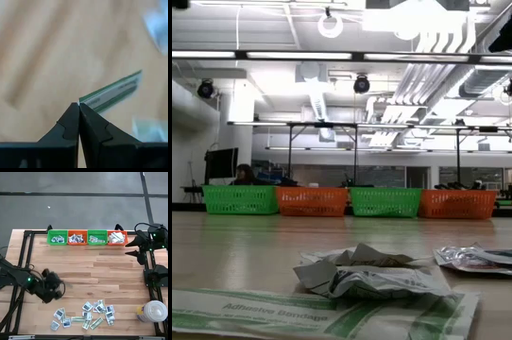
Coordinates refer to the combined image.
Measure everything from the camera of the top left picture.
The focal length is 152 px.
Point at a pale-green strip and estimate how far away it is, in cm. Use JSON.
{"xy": [113, 91], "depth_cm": 21.8}
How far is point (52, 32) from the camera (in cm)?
23.0
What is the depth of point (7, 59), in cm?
21.8
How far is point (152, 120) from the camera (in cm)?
21.3
